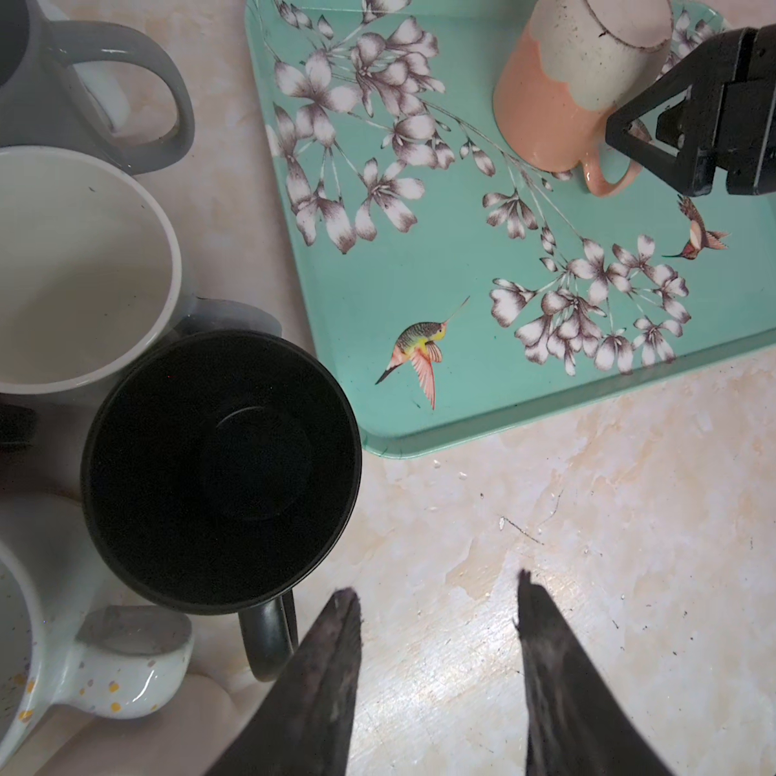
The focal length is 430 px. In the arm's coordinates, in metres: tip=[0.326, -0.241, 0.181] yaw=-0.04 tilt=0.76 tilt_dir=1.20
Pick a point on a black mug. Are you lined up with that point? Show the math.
Black mug: at (221, 471)
Where the gripper would land if lowered vertically: (348, 536)
Offset right in the image ≈ -0.071 m
Offset up in the image ≈ 0.034 m
Image right, in the arm's axes = (cos(yaw), sin(yaw)) = (cos(-0.04), sin(-0.04)) = (0.999, -0.040)
Image up, in the arm's axes = (-sin(yaw), cos(yaw)) = (0.040, 0.999)
Move = offset right × image right + offset up × image up = -0.071 × (0.999, -0.040) + 0.034 × (0.040, 0.999) = (-0.070, 0.037) m
New position = tip + move = (0.326, -0.241) + (-0.070, 0.037) = (0.256, -0.204) m
Distance to move = √((-0.070)² + 0.037²) = 0.079 m
Lined up (within 0.02 m)? 0.079 ≥ 0.02, so no
